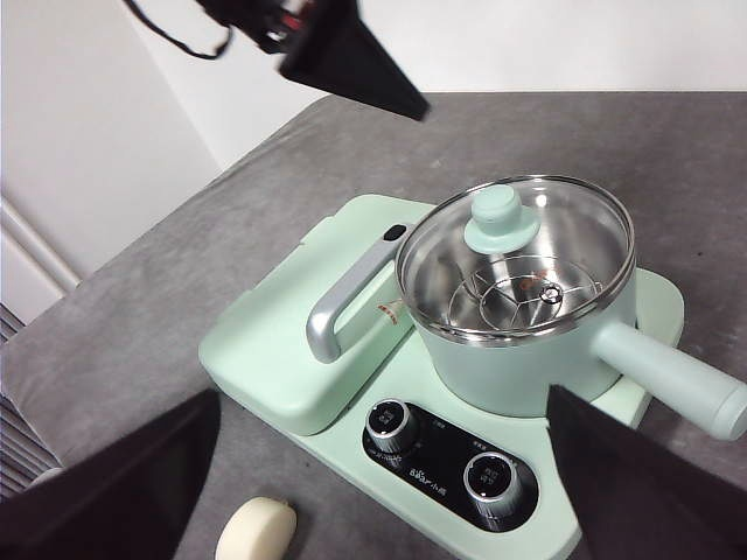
Side to side, the width of the lid knob is about 0.043 m.
Out of the lid knob and the handle at (706, 396), the one further from the camera is the lid knob.
